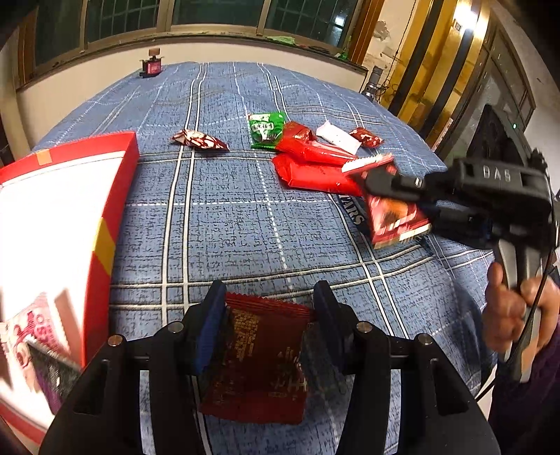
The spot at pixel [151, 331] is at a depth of 106 millimeters.
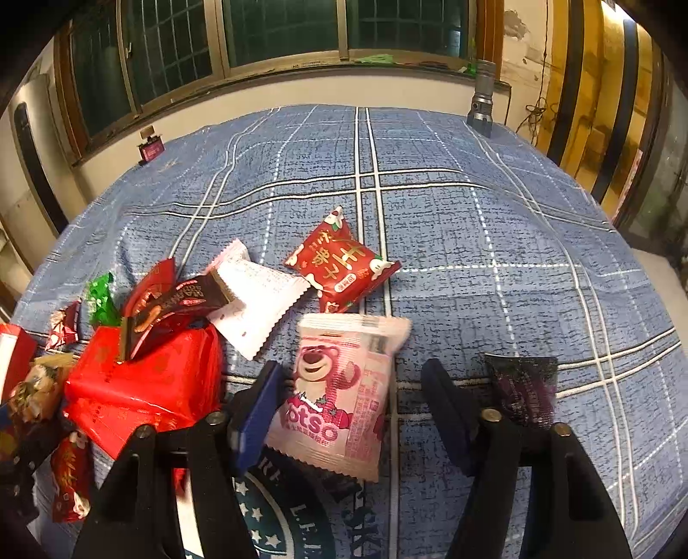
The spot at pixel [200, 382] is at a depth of 106 millimeters.
